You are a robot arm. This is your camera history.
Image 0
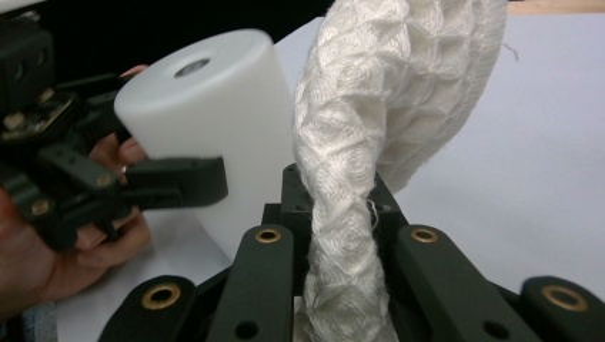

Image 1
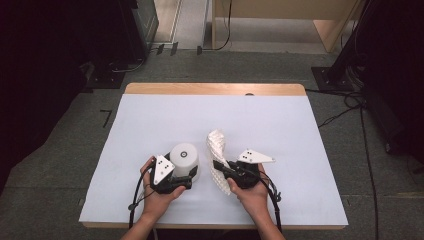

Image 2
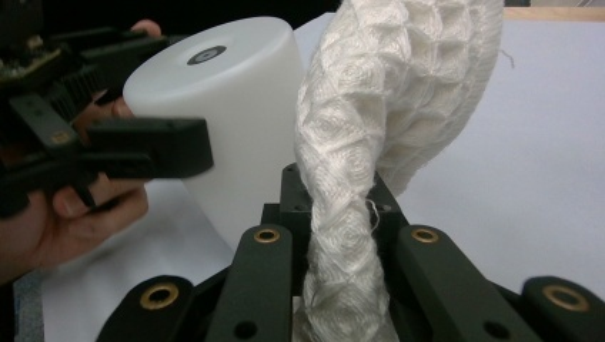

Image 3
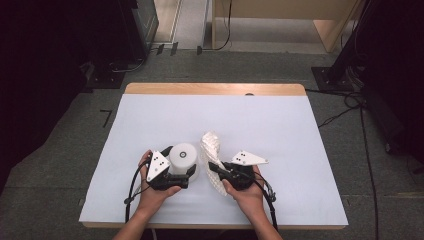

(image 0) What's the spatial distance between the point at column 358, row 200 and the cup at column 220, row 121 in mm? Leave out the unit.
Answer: 86
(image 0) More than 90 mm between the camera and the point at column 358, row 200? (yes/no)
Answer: No.
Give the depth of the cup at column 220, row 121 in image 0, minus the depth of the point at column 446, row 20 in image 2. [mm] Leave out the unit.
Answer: 58
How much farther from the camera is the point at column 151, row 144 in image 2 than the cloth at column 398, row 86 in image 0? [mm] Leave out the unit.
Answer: 35
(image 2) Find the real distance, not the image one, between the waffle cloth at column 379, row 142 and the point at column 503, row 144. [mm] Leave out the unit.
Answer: 179
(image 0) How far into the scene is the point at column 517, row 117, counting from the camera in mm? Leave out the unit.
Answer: 226
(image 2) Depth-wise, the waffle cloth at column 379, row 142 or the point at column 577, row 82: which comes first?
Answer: waffle cloth at column 379, row 142
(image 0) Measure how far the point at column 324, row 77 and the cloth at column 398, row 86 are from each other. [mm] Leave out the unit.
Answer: 20
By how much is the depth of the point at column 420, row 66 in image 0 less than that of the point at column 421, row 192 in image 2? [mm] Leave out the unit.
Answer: 121
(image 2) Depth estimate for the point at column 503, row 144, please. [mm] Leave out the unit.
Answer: 212
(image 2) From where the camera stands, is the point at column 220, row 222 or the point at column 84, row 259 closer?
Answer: point at column 220, row 222
